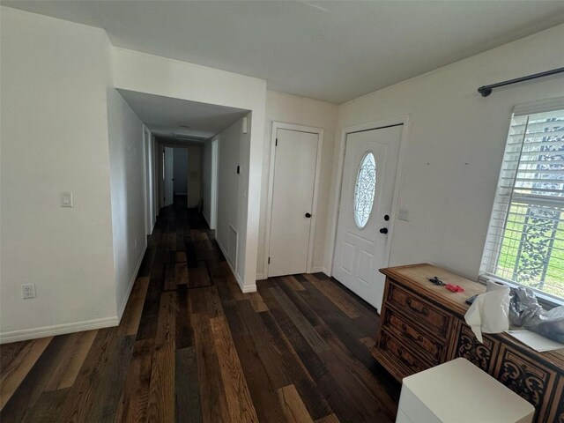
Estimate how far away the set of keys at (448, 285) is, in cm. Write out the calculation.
Endpoints: (429, 278), (463, 292)
Physical span ≈ 24.6 cm
Apparent span = √((463 - 429)² + (292 - 278)²) = 37 px
Focal length ≈ 240 px
Distance = focal length × physical span / apparent span = 240 × 24.6 / 37 = 159.6 cm
